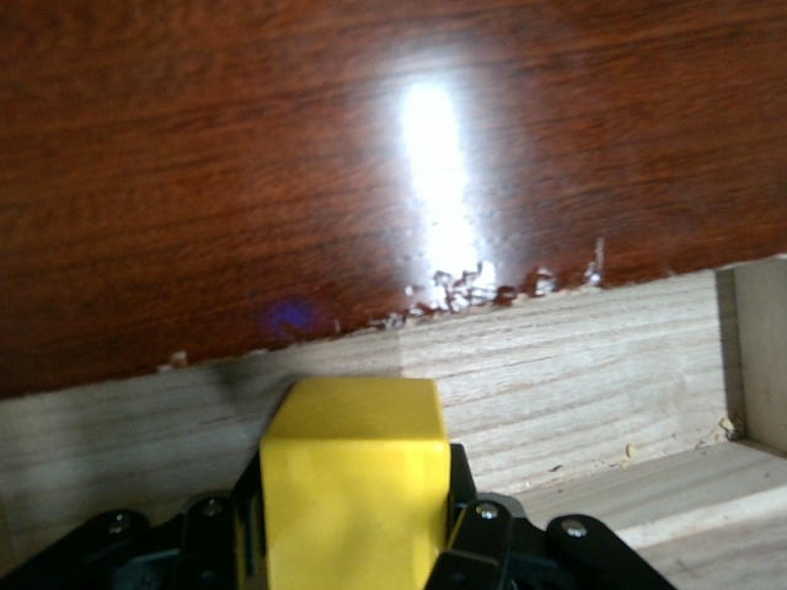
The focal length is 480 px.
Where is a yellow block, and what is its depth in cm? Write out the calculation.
Location: (357, 451)
Endpoints: (263, 483), (448, 483)
Apparent span = 448 - 263 = 185 px
Real span ~ 4.8 cm
Depth = focal length * real span / apparent span = 480 * 4.8 / 185 = 12.5 cm
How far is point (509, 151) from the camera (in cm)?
10.2
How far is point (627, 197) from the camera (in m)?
0.106
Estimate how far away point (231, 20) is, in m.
0.092
